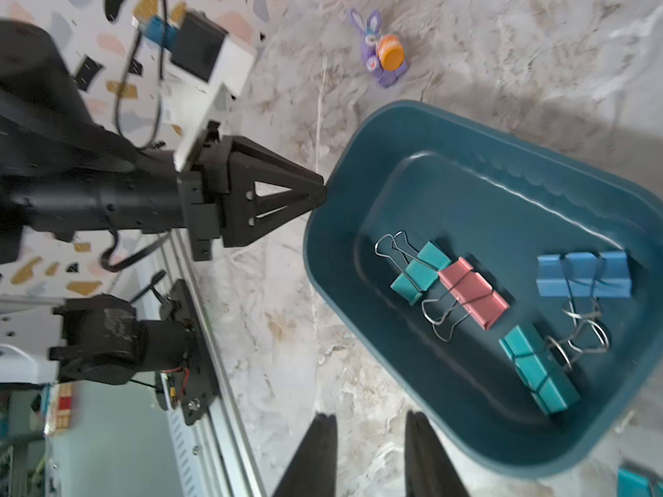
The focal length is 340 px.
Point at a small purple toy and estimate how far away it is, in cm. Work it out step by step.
Pixel: (383, 49)
Edge pixels: (361, 50), (398, 39)
Span in the image = √((398 - 361)² + (50 - 39)²) = 39 px
True span ≈ 4.0 cm
Distance = focal length · true span / span in the image = 340 · 4.0 / 39 = 34.9 cm
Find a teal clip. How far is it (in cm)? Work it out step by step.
Pixel: (549, 384)
Edge pixels: (522, 379), (554, 359)
Span in the image = √((554 - 522)² + (379 - 359)²) = 38 px
True span ≈ 2.5 cm
Distance = focal length · true span / span in the image = 340 · 2.5 / 38 = 22.4 cm
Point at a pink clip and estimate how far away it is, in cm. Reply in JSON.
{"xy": [463, 280], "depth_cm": 26.1}
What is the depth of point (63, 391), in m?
0.694
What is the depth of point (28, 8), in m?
0.434
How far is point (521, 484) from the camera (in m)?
0.227
